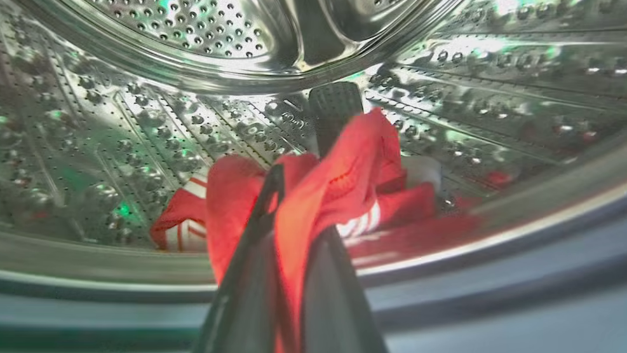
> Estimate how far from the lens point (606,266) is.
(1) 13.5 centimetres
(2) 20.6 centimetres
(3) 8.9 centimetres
1
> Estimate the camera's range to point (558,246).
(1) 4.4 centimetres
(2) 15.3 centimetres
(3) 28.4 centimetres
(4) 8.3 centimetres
2
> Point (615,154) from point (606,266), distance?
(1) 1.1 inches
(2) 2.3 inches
2
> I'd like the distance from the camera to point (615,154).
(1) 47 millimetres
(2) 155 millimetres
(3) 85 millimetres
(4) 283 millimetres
2
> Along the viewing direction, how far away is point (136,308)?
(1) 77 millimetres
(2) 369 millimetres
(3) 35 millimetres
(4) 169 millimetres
4
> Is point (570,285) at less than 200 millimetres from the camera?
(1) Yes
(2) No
1
